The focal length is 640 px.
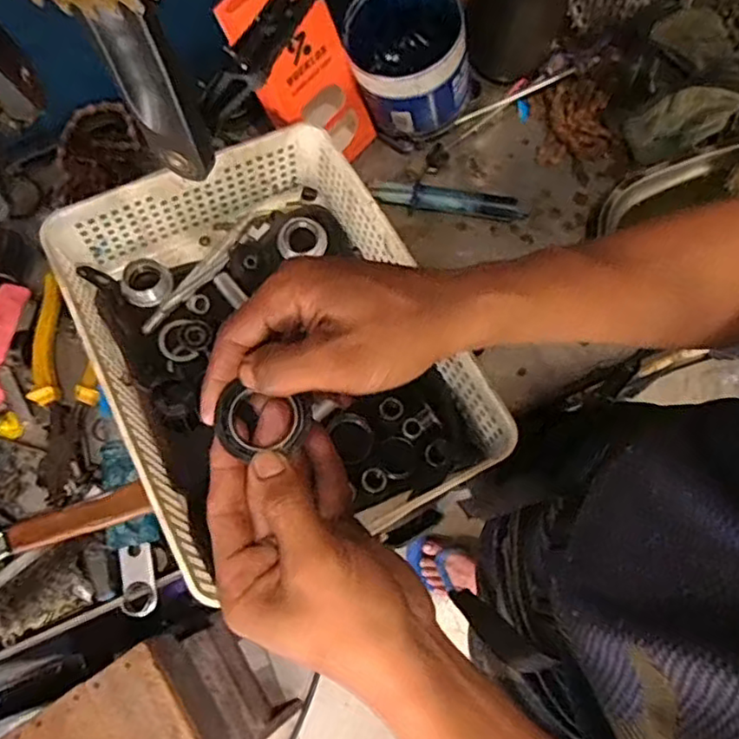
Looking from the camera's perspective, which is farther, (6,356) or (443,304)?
(6,356)

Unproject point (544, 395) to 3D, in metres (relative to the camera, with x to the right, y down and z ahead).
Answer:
(0.149, 0.022, 0.548)

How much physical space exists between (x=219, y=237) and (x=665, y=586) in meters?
0.459

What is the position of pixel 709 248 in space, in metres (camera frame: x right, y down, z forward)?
(0.181, -0.065, 0.344)

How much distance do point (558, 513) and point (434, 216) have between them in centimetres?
30.0

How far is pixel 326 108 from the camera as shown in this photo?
61.0 centimetres

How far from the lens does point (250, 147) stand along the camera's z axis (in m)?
0.540

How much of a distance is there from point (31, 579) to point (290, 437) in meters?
0.314

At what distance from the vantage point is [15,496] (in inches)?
21.90

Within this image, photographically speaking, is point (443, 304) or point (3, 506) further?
point (3, 506)

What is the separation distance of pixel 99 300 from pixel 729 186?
0.568 meters

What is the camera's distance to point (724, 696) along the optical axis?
247 mm

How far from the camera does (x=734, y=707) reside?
0.241 metres

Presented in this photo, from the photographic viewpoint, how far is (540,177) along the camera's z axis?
0.617m

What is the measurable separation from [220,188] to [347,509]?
342 millimetres

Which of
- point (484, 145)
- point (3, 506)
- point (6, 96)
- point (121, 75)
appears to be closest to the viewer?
point (6, 96)

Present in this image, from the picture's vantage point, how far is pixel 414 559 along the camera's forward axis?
131.7 cm

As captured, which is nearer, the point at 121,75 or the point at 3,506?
the point at 121,75

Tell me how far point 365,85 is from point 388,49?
0.090m

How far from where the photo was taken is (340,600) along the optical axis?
0.937 feet

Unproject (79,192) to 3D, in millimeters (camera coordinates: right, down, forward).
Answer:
(-278, -169, 617)

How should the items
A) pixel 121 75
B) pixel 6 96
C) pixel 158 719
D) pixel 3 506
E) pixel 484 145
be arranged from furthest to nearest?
pixel 158 719 → pixel 484 145 → pixel 3 506 → pixel 121 75 → pixel 6 96

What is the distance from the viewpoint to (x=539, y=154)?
62.4 centimetres
